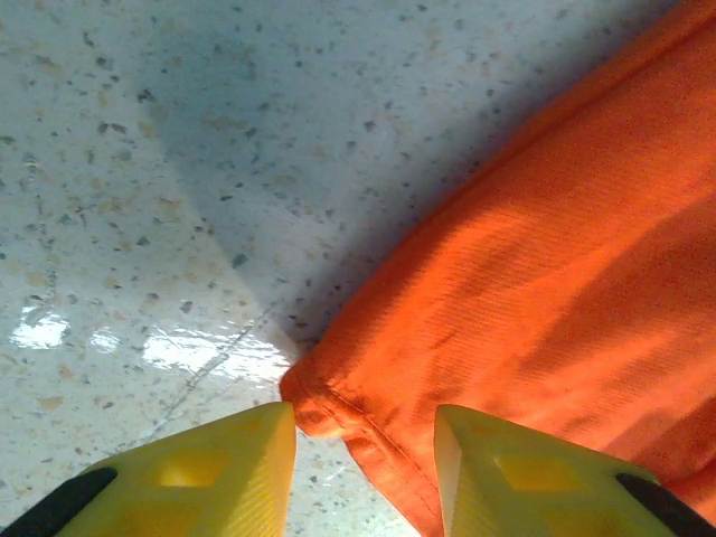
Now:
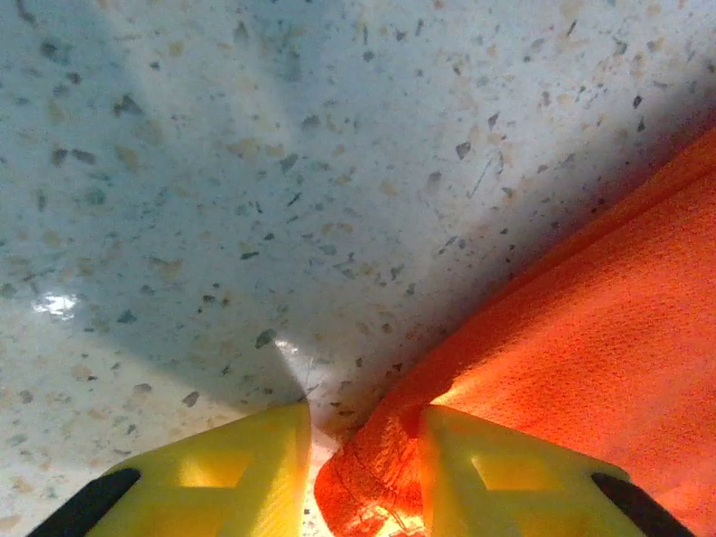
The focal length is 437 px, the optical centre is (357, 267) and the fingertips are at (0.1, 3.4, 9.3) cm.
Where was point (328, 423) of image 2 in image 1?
[288, 332]
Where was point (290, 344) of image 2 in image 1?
[257, 266]
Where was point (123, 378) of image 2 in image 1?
[139, 288]
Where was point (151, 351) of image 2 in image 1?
[159, 268]
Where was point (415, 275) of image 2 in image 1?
[343, 216]
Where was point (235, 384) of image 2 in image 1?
[218, 296]
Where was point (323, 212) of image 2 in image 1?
[275, 167]
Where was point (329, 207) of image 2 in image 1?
[279, 164]
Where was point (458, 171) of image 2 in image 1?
[367, 140]
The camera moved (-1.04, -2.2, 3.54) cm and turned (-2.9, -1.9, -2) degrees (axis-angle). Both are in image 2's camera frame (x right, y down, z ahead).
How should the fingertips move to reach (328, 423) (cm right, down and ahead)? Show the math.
In image 1: (288, 332)
Lens distortion: small
Without the rotation = (288, 332) rotated by (2.9, 1.9, 2) degrees = (301, 307)
Disparity in y = 307 − 423 = -116 px
Pixels from centre = 307 − 267 = 40 px
Depth = (focal length × move down − pixels from centre × move ahead) / disparity = (437 × (-2.2) − 40 × 3.54) / (-116) = (-961.4 − 141.6) / (-116) = -1103 / (-116) = 9.5 cm
Right of the camera = (x − centre x) × depth / focal length = (328 − 357) × 9.5 / 437 = -0.6 cm
Down from the camera = (y − centre y) × depth / focal length = (423 − 267) × 9.5 / 437 = 3.4 cm
From the fingertips = (right, down, depth) − fingertips = (-0.6, 3.4, 9.5) − (0.1, 3.4, 9.3) = (-0.7, 0.0, 0.2) cm
If I closed now, would that point be between the fingertips? yes
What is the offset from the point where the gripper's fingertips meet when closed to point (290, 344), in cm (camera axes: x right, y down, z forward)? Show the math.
In image 1: (257, 266)
Lens distortion: small
Without the rotation = (257, 266) rotated by (2.9, 1.9, 2) degrees = (272, 241)
Disparity in y = 241 − 344 = -103 px
Pixels from centre = 241 − 267 = -26 px
Depth = (focal length × move down − pixels from centre × move ahead) / disparity = (437 × (-2.2) − (-26) × 3.54) / (-103) = (-961.4 − (-92.04)) / (-103) = -869.36 / (-103) = 8.4 cm
Right of the camera = (x − centre x) × depth / focal length = (290 − 357) × 8.4 / 437 = -1.3 cm
Down from the camera = (y − centre y) × depth / focal length = (344 − 267) × 8.4 / 437 = 1.5 cm
From the fingertips = (right, down, depth) − fingertips = (-1.3, 1.5, 8.4) − (0.1, 3.4, 9.3) = (-1.4, -1.9, -0.9) cm
If I closed now, would that point be between the fingertips? no
